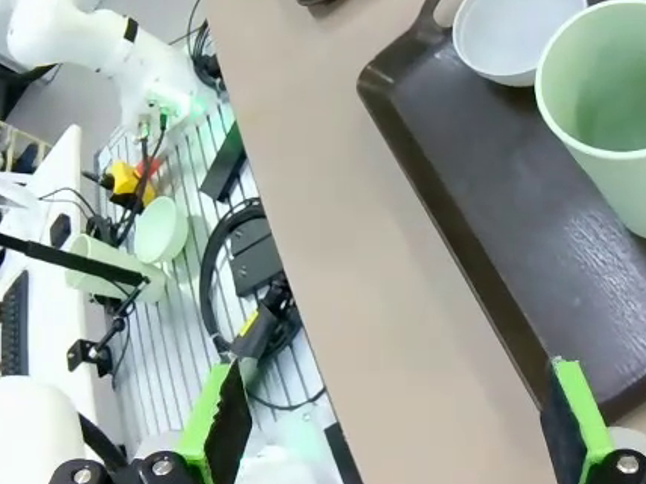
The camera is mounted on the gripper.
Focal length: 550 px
**Question:** Let me know the depth of the point at (340, 130). A rough figure will do.
**Answer:** about 0.55 m

**Question:** Depth of the point at (160, 201) from the viewer? A rough figure will do.
**Answer:** about 0.90 m

**Question:** Less than 0.1 m from the camera: is that where the point at (615, 133) is?
**Answer:** no

**Question:** What's the depth to the point at (408, 42)? A rough figure will do.
**Answer:** about 0.50 m

**Question:** Tell me the distance between the camera and the point at (566, 216). A rough figure will do.
**Answer:** about 0.37 m

**Question:** Could you work out the distance between the point at (160, 201) and the point at (408, 42)? A rough figure will do.
**Answer:** about 0.55 m

**Question:** Between the point at (340, 130) and the point at (476, 361), how far is it? A rough figure will do.
**Answer:** about 0.27 m

**Question:** How far does the point at (452, 374) sit from the point at (566, 216)? A rough figure will do.
**Answer:** about 0.15 m

